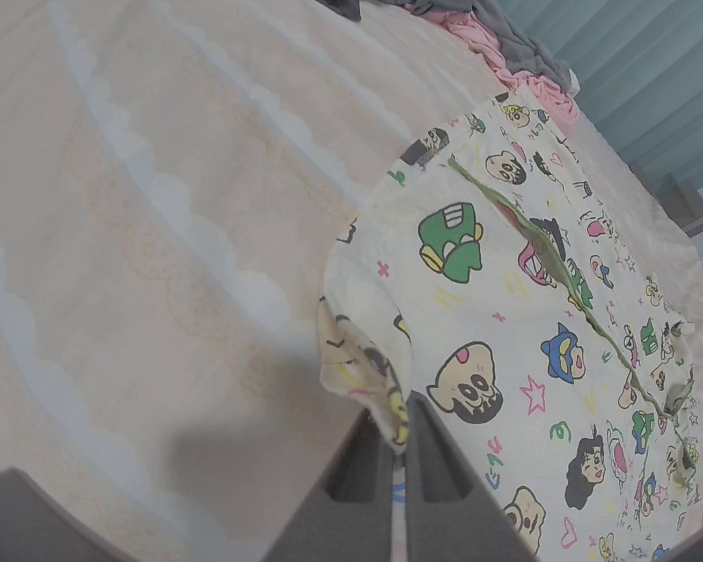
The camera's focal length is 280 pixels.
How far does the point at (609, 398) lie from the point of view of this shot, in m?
0.157 m
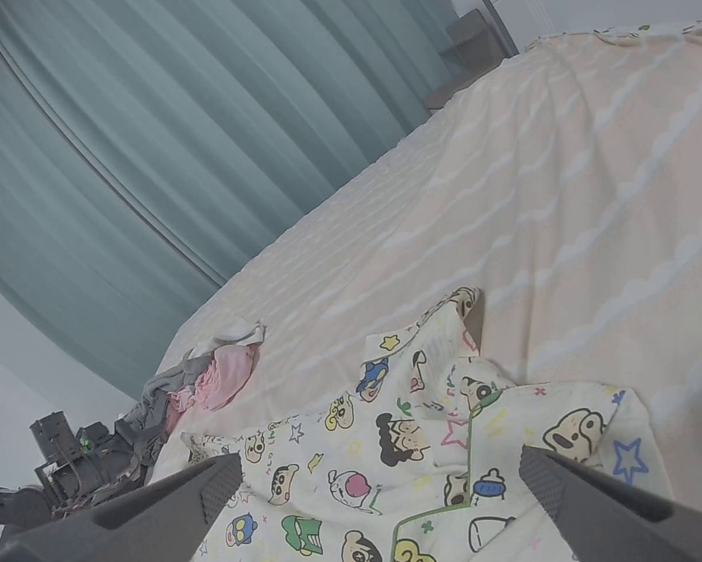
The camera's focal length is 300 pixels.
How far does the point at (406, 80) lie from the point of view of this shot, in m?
1.217 m
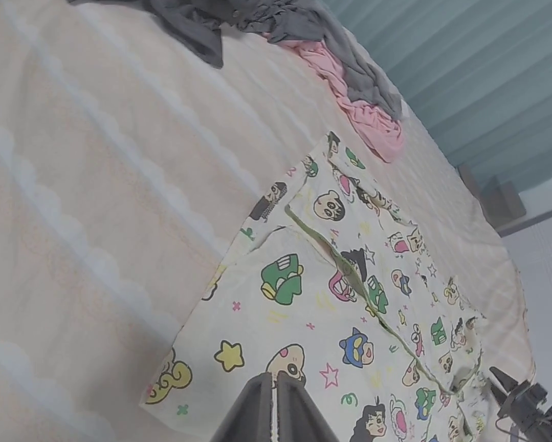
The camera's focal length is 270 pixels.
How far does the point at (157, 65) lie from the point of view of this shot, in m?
0.247 m
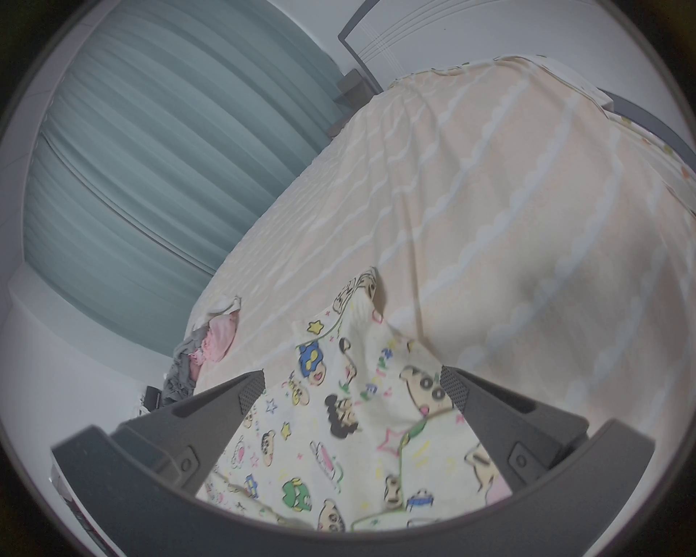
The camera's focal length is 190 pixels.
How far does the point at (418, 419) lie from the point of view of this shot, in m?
0.117 m
